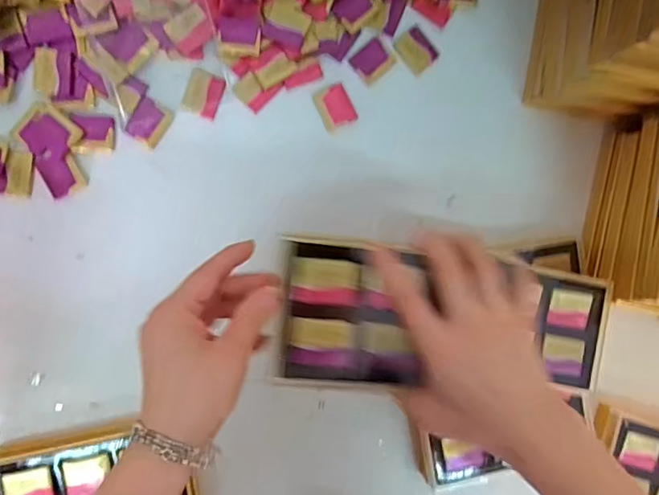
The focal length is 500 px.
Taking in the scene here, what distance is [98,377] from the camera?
18.92 inches

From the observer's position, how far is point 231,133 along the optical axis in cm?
49.0

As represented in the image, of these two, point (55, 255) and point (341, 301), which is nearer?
point (341, 301)

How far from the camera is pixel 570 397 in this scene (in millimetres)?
495

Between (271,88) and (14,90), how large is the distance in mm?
231

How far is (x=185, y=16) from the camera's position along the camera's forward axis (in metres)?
0.465

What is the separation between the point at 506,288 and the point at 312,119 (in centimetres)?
26.2

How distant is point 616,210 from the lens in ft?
1.623

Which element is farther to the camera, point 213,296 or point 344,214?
point 344,214

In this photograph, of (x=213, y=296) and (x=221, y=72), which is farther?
(x=221, y=72)

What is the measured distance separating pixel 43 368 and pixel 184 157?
0.236 m

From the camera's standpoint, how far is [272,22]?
0.475 meters

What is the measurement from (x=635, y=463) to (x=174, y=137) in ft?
1.827

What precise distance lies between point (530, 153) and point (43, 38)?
481 mm

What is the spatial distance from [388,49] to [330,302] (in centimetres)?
28.5

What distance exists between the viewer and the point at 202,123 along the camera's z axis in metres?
0.482

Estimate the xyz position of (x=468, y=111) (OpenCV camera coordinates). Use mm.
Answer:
(141, -138, 513)

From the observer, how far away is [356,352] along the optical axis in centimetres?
34.5

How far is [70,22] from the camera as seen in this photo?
45.9 cm

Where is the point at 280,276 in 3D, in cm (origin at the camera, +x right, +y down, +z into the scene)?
(-3.4, 2.0, 35.0)

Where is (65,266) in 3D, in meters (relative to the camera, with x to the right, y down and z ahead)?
(-0.242, 0.017, 0.463)
